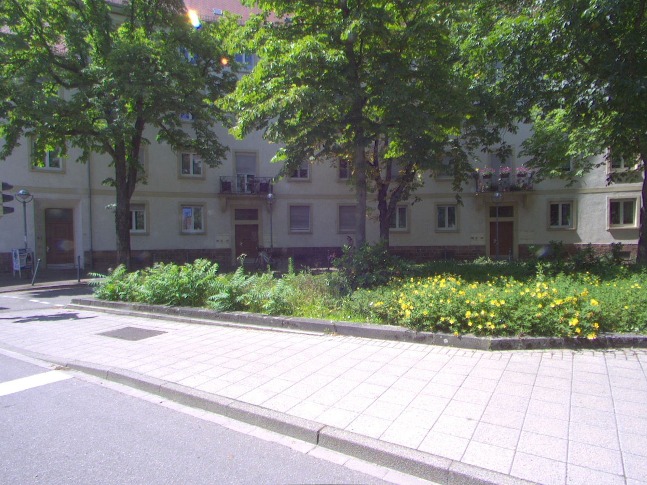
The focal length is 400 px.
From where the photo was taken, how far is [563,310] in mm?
5013

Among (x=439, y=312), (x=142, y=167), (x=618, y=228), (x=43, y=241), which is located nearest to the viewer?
(x=439, y=312)

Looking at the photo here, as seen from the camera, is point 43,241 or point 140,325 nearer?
point 140,325

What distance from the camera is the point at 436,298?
217 inches

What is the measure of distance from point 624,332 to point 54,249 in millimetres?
23543

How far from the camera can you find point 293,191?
78.5ft

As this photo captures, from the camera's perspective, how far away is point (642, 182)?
21.5 m

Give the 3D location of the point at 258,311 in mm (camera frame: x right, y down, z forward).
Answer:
(-1219, 1232, 7396)

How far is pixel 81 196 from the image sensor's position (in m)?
20.4

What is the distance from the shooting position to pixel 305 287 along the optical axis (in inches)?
363

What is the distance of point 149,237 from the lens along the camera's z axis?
71.4 ft

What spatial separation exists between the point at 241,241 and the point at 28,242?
10092 millimetres

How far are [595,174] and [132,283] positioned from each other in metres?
24.1

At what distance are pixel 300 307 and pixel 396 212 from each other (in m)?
17.8

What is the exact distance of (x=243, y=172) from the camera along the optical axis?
2355 cm

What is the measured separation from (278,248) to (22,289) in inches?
491

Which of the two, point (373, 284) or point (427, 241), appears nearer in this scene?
point (373, 284)

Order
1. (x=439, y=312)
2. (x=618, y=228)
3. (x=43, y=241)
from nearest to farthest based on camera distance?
(x=439, y=312), (x=43, y=241), (x=618, y=228)

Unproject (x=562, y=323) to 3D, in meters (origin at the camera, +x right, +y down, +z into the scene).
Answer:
(2.94, 0.95, 4.85)

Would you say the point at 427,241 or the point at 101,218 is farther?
the point at 427,241

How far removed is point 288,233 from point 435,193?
30.3ft

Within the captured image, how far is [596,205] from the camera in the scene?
73.2ft

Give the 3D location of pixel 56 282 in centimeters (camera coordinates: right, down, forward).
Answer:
(-1063, 153, 1579)
